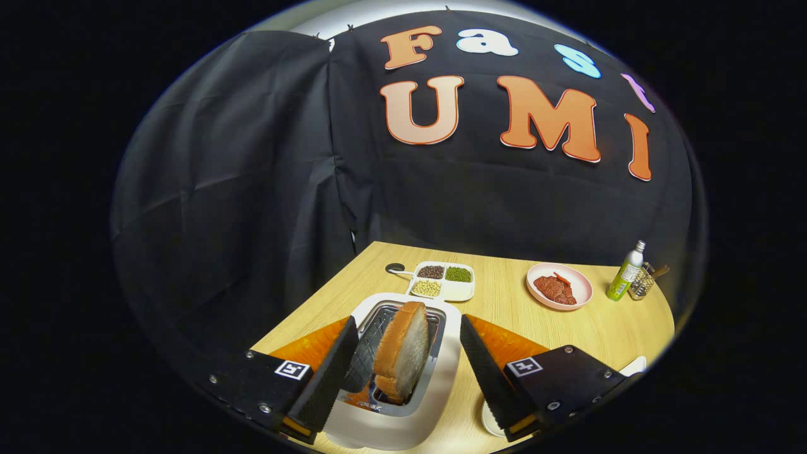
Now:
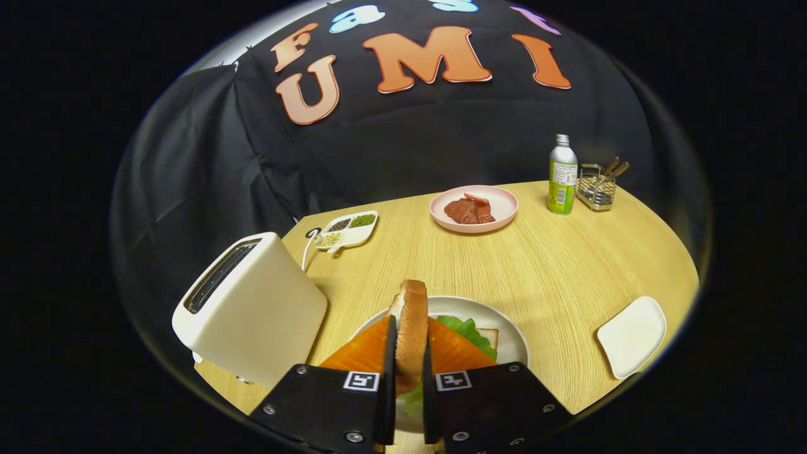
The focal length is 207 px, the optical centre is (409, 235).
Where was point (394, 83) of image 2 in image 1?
[518, 138]
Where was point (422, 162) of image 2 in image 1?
[512, 222]
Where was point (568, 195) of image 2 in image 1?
[625, 288]
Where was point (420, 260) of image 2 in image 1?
[522, 327]
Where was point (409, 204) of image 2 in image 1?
[497, 264]
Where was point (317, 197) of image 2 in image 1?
[381, 219]
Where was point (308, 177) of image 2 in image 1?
[384, 198]
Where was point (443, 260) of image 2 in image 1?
[539, 332]
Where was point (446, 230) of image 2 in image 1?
[538, 303]
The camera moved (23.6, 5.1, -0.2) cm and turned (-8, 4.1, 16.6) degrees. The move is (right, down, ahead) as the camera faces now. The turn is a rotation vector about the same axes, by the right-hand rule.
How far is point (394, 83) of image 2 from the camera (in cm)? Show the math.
In image 1: (518, 138)
Lens distortion: too large to triangulate
Estimated depth ~ 49.8 cm
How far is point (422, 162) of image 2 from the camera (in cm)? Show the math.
In image 1: (512, 222)
Lens distortion: too large to triangulate
Estimated depth ~ 69.7 cm
